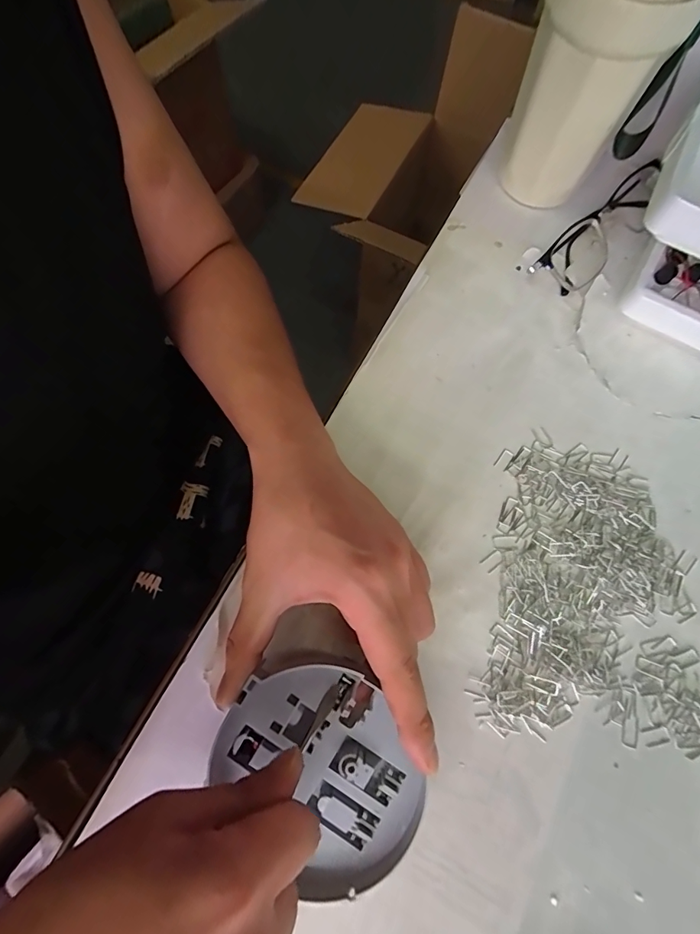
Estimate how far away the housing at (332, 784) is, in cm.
20.9
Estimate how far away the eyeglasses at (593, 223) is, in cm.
32.9
